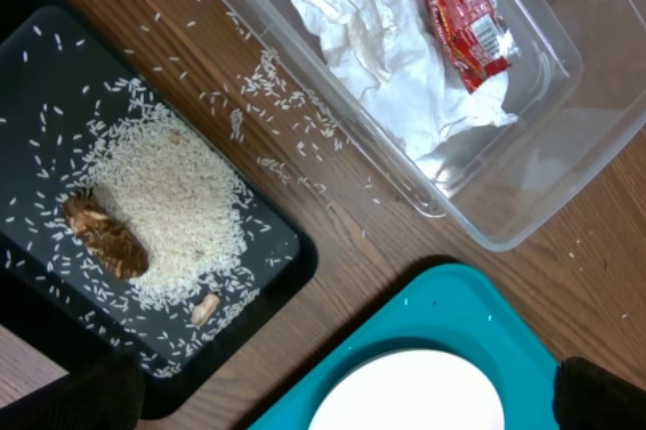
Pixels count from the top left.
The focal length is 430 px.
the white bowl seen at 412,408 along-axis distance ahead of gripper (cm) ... 20.8
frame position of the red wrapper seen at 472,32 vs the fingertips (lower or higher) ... higher
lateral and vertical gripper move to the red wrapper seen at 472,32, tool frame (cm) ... right by 8.7, up by 5.8
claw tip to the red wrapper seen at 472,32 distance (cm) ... 29.2
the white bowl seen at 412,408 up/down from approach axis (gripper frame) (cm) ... down by 25.3
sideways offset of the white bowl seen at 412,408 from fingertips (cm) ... right by 5.5
